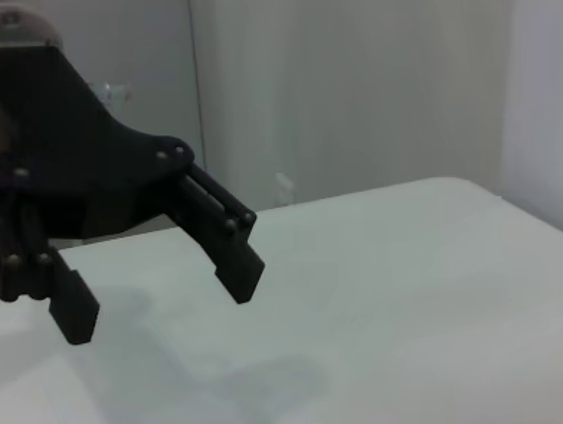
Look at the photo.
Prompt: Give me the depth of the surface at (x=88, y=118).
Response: around 37.0cm

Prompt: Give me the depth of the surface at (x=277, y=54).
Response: around 147.7cm

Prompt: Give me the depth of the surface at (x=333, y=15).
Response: around 122.7cm

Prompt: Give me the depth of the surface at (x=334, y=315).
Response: around 64.3cm

